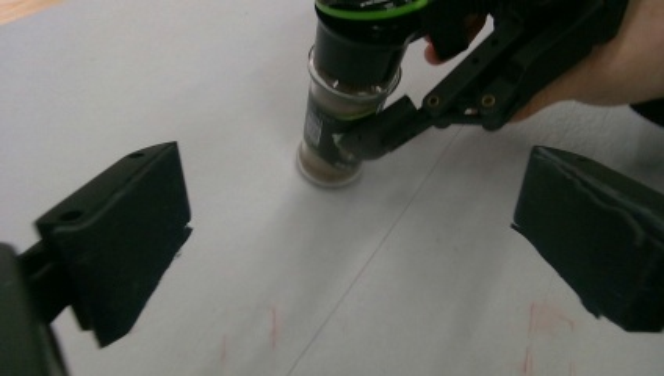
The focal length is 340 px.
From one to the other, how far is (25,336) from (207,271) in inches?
5.15

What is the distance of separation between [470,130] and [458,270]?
11.0 centimetres

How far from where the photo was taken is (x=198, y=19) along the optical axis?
269 mm

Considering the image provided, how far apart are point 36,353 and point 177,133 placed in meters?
0.19

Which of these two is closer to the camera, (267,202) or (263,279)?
(263,279)

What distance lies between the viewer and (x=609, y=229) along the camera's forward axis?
6.4 cm

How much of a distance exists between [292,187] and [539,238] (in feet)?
0.46

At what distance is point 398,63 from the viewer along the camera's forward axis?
13.8cm

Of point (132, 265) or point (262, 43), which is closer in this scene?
point (132, 265)

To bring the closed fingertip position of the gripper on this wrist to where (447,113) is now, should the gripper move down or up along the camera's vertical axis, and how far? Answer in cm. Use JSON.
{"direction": "up", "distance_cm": 2.8}

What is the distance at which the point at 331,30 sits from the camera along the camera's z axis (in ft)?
0.40

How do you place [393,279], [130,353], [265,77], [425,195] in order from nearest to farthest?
1. [130,353]
2. [393,279]
3. [425,195]
4. [265,77]

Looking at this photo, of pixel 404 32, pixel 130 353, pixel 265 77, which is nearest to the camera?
pixel 404 32

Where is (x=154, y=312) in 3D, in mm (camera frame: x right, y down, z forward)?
(-83, 58, 157)

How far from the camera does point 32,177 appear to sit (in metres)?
0.18

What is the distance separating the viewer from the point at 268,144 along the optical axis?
0.22m

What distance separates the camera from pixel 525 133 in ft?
0.84

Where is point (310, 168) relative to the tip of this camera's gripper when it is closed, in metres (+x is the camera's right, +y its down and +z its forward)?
(-0.017, -0.007, 0.088)

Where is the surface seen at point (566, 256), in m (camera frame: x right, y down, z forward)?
(0.052, 0.015, 0.076)

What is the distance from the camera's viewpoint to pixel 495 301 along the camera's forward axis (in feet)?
0.60

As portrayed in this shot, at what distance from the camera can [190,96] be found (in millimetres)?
227

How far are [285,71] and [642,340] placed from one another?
0.901 ft

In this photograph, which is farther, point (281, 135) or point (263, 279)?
point (281, 135)

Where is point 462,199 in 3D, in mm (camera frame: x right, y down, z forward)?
(83, 7, 216)

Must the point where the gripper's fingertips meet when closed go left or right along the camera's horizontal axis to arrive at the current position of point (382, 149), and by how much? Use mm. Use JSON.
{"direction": "right", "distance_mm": 20}

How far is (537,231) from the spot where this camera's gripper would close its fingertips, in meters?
0.05

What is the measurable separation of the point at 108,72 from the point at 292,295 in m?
0.19
